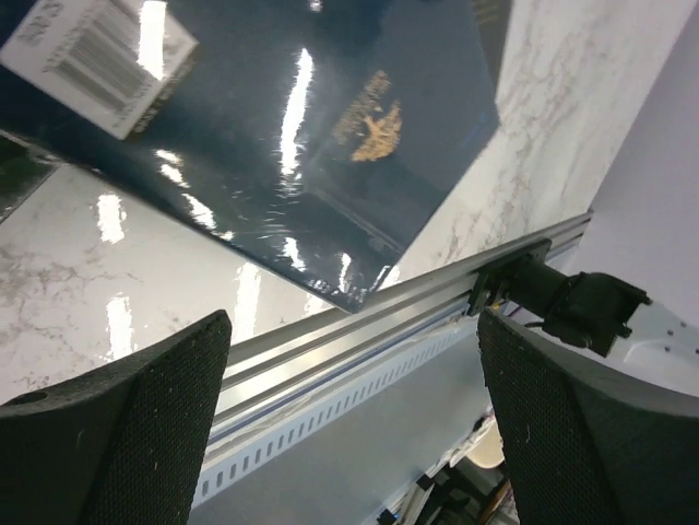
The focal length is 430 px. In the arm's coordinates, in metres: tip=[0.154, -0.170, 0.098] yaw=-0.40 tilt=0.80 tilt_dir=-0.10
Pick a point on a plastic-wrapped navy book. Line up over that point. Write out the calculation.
Plastic-wrapped navy book: at (304, 130)
Where the gripper would land: (258, 250)
Gap right in the picture ≈ 0.026 m
Gap up in the picture ≈ 0.047 m
Picture right, in the arm's axes = (cos(yaw), sin(yaw)) = (cos(-0.40), sin(-0.40)) = (0.921, -0.389)
Picture up, in the arm's axes = (-sin(yaw), cos(yaw)) = (0.389, 0.921)
Move = gap right × picture right + gap up × picture up = 0.026 × (0.921, -0.389) + 0.047 × (0.389, 0.921) = (0.042, 0.033) m
Target = tip + move = (0.154, -0.170) + (0.042, 0.033) = (0.196, -0.137) m
Distance to move = √(0.042² + 0.033²) = 0.053 m
Already lined up (within 0.02 m)? 0.053 ≥ 0.02, so no
